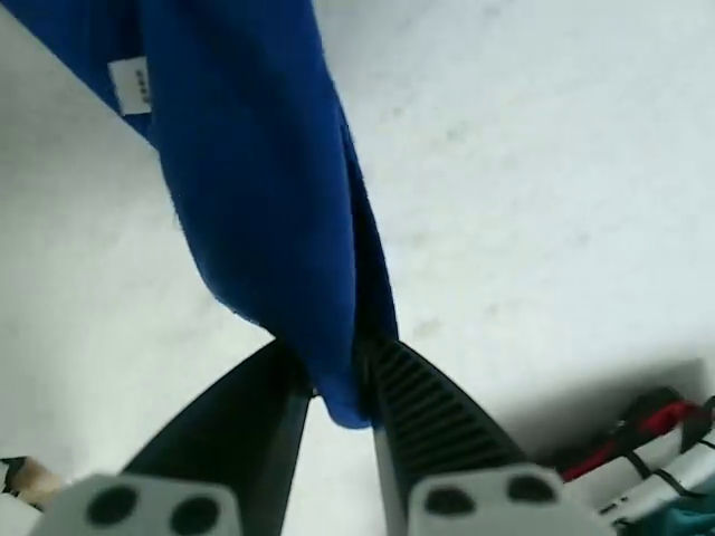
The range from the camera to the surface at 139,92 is 17.3 cm.
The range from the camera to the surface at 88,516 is 6.9 cm.
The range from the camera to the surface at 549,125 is 19.3 cm.
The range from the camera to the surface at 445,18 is 17.7 cm.
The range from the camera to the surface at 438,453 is 8.7 cm.
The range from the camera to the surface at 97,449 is 24.4 cm.
